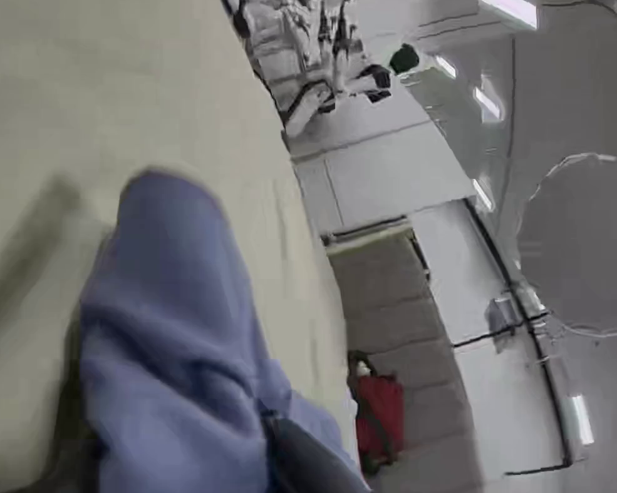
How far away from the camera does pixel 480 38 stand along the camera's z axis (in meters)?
5.385

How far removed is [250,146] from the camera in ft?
1.562

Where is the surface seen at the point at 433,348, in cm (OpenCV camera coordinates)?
(41.5, 31.7, 109.9)

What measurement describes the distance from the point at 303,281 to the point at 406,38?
614.4cm

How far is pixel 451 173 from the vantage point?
3.099 metres

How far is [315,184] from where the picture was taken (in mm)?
3391

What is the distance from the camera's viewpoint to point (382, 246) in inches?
56.69

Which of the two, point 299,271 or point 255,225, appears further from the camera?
point 299,271

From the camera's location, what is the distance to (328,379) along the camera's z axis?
0.624m

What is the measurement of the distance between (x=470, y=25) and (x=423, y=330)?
631.0 centimetres

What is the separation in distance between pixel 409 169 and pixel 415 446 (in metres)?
2.703

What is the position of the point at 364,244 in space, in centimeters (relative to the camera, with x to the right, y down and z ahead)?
(23.1, -0.8, 147.7)

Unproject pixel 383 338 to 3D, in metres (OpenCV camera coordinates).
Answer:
(0.258, 0.299, 1.161)

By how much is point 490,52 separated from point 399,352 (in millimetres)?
7535

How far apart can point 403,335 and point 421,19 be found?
5.910 metres

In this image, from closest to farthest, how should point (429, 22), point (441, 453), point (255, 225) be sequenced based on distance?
1. point (255, 225)
2. point (441, 453)
3. point (429, 22)

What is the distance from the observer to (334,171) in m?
3.426

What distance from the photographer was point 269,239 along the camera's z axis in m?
0.415

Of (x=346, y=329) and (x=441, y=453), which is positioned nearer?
(x=441, y=453)

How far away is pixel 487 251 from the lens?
733.8cm

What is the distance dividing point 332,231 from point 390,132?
50.28 inches

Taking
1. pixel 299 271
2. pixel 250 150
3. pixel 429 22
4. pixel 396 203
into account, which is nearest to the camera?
pixel 250 150

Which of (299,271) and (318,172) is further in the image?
(318,172)
